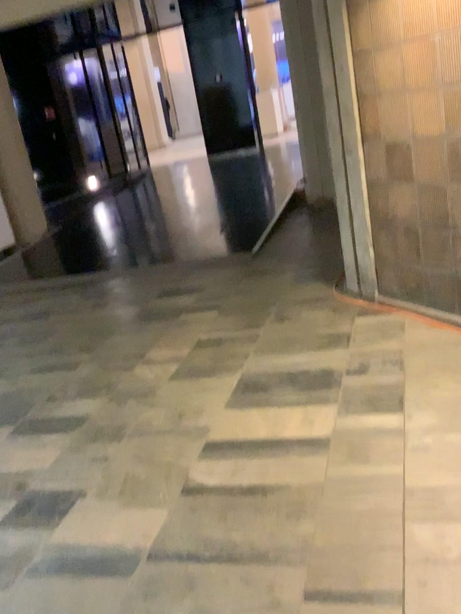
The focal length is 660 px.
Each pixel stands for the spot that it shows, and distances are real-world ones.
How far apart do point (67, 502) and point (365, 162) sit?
107 inches

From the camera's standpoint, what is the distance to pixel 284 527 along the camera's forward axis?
2364 millimetres

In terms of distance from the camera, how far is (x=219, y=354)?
414cm

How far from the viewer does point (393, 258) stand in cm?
422

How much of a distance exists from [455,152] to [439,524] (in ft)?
6.60

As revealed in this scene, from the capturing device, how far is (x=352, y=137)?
13.7ft

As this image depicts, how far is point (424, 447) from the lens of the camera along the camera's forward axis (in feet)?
8.89

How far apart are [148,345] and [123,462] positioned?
159 centimetres

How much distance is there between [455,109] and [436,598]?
2405 millimetres

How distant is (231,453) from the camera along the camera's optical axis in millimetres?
2944

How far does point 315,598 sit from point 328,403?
1328 mm

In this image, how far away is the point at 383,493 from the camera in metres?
2.46

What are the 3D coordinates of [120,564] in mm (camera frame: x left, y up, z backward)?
(396, -928, -2332)

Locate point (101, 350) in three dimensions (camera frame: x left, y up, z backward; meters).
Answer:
(0.90, -0.31, -4.60)

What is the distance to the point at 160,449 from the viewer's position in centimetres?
309

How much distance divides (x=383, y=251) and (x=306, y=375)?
116 centimetres

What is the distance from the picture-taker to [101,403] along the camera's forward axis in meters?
3.74

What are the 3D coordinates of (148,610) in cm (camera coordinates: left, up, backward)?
(26, -98, -208)
